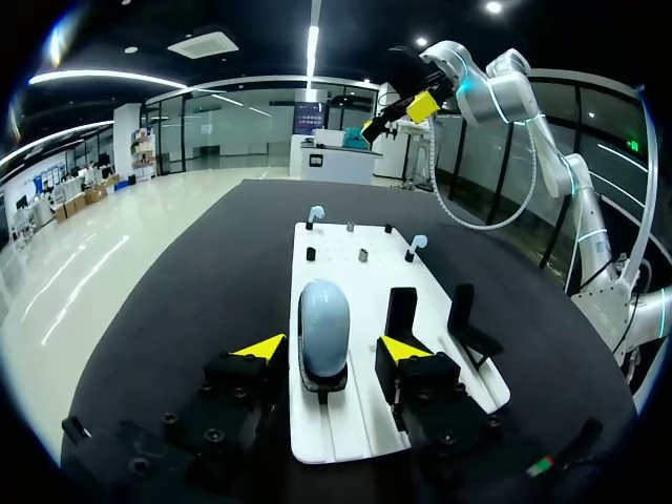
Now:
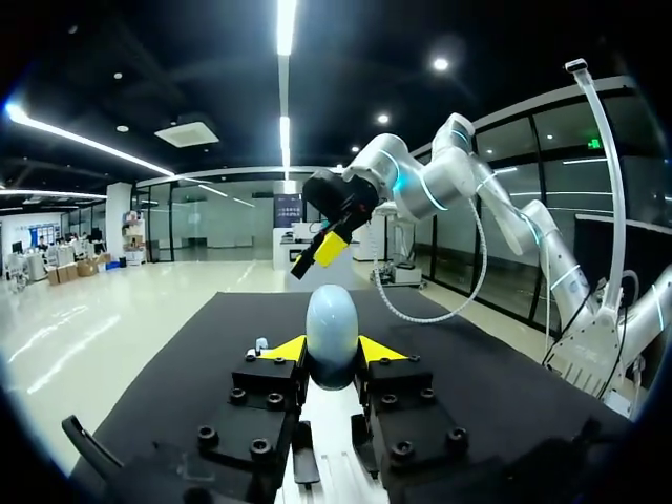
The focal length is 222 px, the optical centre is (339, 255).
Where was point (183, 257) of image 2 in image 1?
[194, 167]
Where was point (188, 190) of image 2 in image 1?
[201, 101]
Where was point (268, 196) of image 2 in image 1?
[288, 104]
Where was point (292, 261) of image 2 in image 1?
[312, 166]
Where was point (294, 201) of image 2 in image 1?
[316, 109]
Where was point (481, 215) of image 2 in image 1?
[507, 160]
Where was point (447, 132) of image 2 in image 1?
[508, 60]
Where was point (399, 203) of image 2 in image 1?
[463, 104]
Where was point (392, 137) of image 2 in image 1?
[456, 44]
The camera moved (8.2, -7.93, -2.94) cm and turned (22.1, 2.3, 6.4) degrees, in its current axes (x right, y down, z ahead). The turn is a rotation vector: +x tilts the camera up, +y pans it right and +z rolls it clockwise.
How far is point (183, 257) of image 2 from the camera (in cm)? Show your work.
Same point in image 1: (194, 167)
Lens distortion: too large to triangulate
Estimated depth ≈ 434.7 cm
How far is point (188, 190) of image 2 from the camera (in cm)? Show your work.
Same point in image 1: (201, 101)
Lens distortion: too large to triangulate
Estimated depth ≈ 431.6 cm
